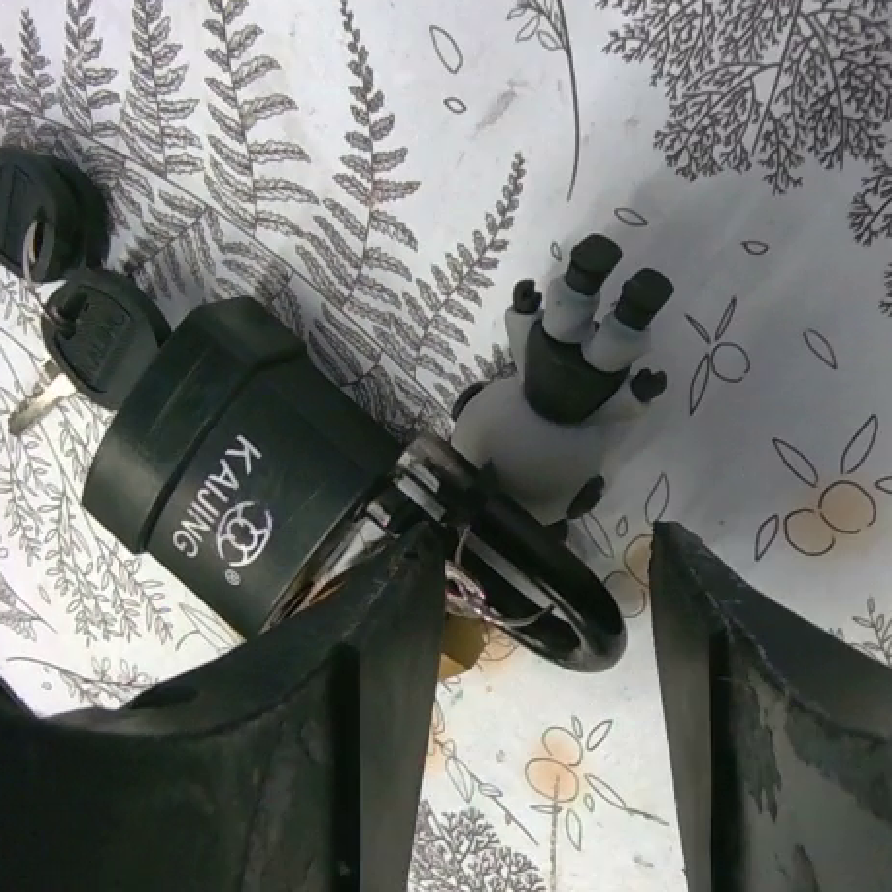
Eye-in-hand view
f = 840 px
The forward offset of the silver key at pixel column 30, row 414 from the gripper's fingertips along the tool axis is 6cm.
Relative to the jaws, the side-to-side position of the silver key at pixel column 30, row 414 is 13cm to the left.
